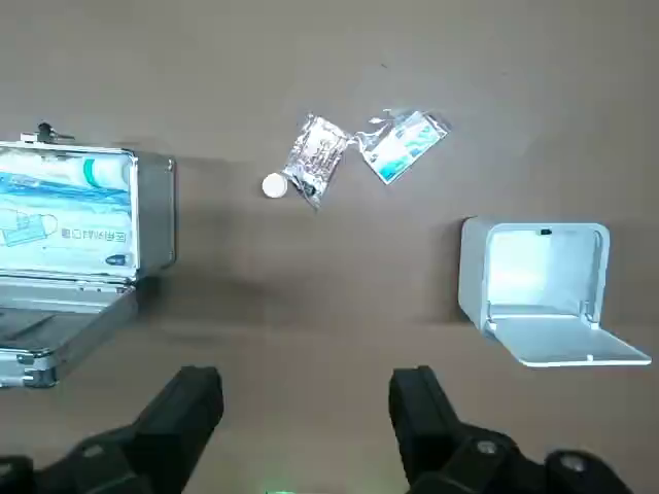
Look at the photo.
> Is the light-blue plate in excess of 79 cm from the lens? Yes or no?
I can't find the light-blue plate in this picture.
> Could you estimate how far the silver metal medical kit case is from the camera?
52.0 cm.
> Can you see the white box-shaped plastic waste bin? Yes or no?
Yes.
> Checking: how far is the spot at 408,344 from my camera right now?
62.0 cm.
